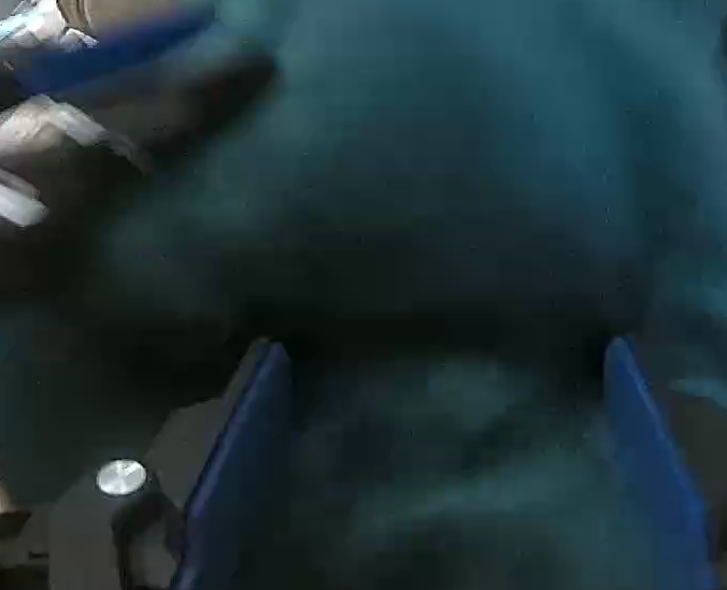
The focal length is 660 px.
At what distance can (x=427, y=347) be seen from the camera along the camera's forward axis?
0.115 meters

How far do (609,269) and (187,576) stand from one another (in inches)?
3.33

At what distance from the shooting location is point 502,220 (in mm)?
110

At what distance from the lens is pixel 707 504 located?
0.071 meters

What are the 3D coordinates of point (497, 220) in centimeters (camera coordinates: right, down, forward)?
(2.3, -1.2, 11.0)

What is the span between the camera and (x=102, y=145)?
0.361ft

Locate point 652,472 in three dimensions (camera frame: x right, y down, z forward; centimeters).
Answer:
(4.0, 2.6, 8.5)

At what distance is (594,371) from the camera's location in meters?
0.113

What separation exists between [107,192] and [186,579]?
70 mm

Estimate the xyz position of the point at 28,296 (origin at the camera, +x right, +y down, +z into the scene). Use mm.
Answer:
(-63, 2, 112)

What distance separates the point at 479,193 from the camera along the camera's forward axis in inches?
4.28

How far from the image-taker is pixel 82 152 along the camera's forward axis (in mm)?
110

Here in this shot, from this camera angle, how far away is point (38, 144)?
0.364 ft

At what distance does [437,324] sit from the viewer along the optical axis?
0.373 feet
